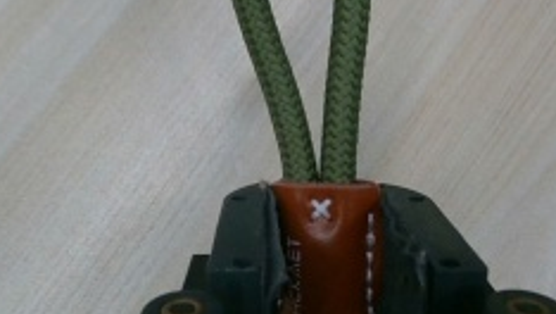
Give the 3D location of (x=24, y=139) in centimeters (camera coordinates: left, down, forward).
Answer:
(6.8, -0.5, 14.0)

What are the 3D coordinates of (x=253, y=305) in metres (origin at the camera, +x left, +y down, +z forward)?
(0.003, 0.020, 0.070)

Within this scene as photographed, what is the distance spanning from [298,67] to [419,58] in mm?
36

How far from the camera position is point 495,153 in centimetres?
14.6

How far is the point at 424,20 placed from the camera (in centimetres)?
15.5

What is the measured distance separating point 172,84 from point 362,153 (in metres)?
0.056

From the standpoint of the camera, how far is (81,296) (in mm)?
130

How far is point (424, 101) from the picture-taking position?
0.488ft

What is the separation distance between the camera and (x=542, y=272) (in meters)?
0.137

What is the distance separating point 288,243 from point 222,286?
0.070 feet

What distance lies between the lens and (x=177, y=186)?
13.9 cm

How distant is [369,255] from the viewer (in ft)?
0.292

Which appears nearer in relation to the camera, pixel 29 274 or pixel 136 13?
pixel 29 274

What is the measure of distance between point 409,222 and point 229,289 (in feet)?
0.101

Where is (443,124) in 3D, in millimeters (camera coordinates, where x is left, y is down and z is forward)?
(-47, -9, 147)

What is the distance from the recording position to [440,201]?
14.1cm

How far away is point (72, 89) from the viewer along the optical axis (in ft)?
0.474

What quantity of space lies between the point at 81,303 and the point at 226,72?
0.073 meters

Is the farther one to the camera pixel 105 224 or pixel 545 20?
pixel 545 20
